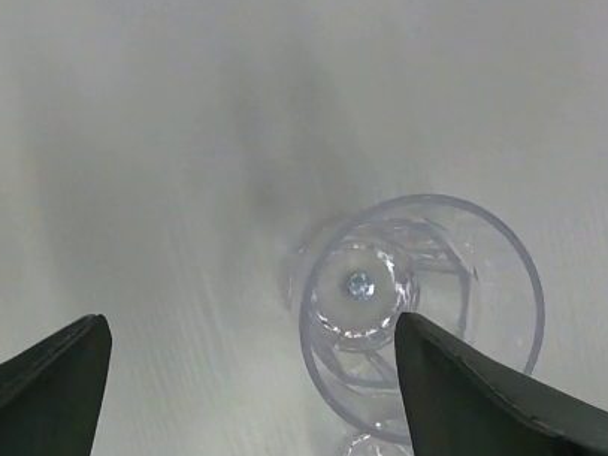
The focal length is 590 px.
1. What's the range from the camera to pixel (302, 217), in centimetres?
27.5
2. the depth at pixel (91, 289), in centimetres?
25.9
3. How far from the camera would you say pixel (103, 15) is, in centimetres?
25.8
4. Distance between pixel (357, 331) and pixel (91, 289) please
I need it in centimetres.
12.6
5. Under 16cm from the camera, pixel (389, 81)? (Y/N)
N.
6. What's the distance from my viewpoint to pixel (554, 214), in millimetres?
297
